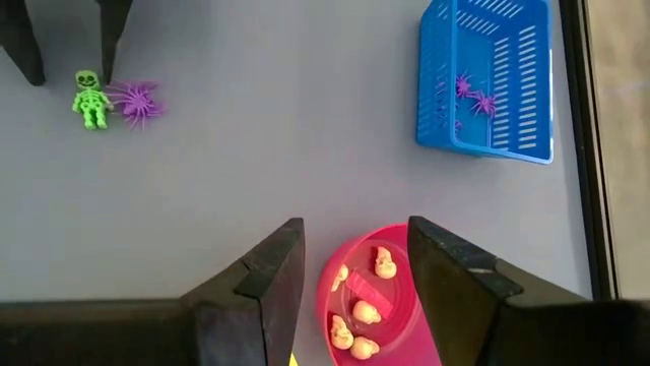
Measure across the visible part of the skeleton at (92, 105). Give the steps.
Physical size ≈ 3.6 cm
Opposite edges: (90, 129), (95, 72)
Apparent size = √((95 - 90)² + (129 - 72)²) = 57 px
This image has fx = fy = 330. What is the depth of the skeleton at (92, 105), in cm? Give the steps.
Distance from the camera = focal length · physical size / apparent size = 330 · 3.6 / 57 = 20.8 cm
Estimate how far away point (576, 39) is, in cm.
38.3
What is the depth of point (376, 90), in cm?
28.8
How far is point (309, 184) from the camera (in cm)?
25.6
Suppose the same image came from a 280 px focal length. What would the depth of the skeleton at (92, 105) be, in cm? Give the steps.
Distance from the camera = focal length · physical size / apparent size = 280 · 3.6 / 57 = 17.7 cm
